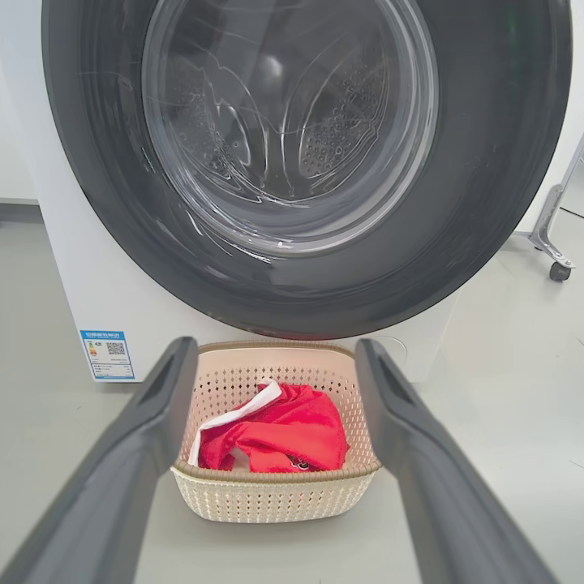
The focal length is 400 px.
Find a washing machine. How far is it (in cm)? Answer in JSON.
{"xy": [288, 148], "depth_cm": 50.1}
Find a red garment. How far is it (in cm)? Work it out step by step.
Location: (292, 440)
Edge pixels: (209, 428), (342, 428)
Apparent size = 342 - 209 = 133 px
Physical size ~ 18.2 cm
Depth = focal length * physical size / apparent size = 400 * 18.2 / 133 = 54.7 cm
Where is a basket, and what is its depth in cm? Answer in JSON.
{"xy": [230, 495], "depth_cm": 43.7}
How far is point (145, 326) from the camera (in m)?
0.61
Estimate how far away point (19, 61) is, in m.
0.41
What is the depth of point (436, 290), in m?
0.42
